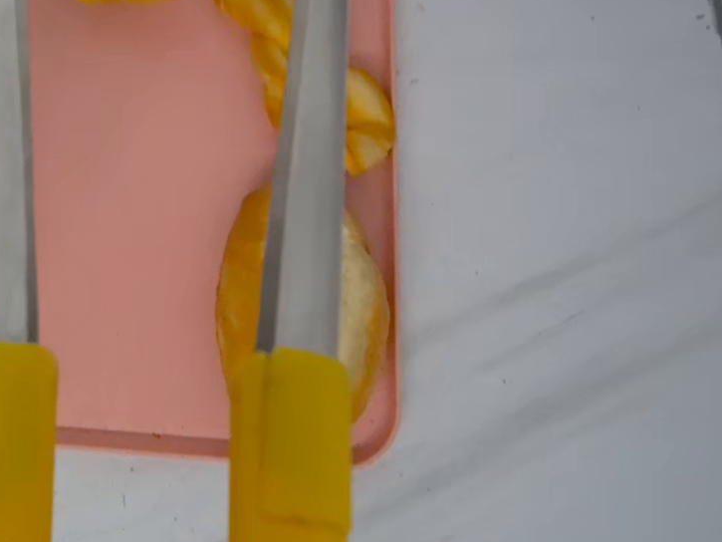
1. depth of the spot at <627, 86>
18.7 in
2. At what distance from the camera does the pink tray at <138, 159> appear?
16.5 in
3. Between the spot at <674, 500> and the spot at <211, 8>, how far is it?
14.9 in
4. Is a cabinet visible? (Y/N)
N
